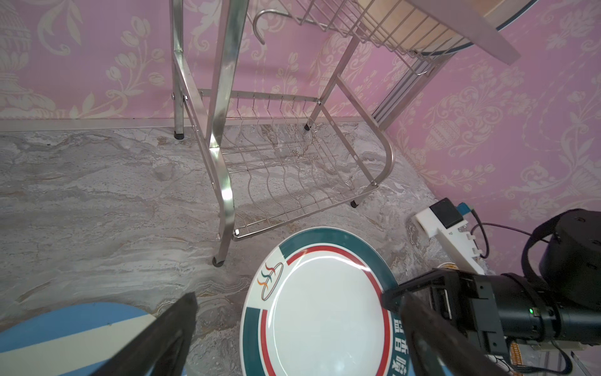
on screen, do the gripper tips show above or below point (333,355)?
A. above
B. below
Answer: A
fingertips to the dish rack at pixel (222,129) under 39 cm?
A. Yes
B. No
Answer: A
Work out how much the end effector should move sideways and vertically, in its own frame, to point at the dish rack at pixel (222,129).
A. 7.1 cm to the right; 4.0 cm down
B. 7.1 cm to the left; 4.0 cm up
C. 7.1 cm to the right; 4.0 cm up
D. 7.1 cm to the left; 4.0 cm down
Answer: B
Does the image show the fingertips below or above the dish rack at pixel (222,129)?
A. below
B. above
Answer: A
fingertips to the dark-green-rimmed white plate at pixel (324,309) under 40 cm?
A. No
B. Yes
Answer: B
